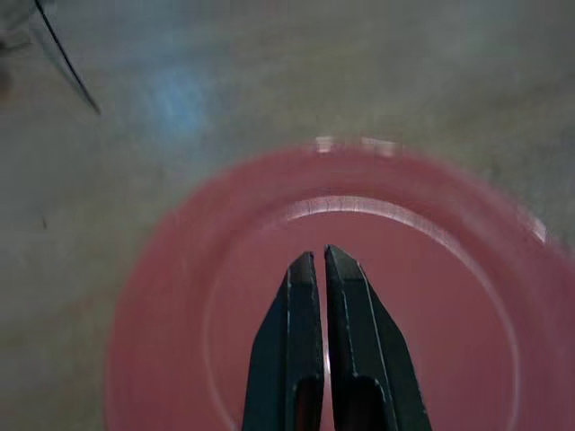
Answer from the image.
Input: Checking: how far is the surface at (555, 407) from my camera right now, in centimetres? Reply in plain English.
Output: The surface at (555, 407) has a depth from the camera of 14.5 centimetres.
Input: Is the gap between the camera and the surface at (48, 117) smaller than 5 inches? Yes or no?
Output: no
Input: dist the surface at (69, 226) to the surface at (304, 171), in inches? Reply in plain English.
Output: The 3D distance between the surface at (69, 226) and the surface at (304, 171) comes to 5.0 inches.
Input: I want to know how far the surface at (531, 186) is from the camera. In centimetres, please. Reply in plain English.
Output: The surface at (531, 186) lies at roughly 21.2 centimetres from the camera.
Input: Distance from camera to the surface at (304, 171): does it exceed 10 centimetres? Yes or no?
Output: yes
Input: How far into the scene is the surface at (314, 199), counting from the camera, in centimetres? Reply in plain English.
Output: The estimated depth of the surface at (314, 199) from the camera is 20.4 centimetres.
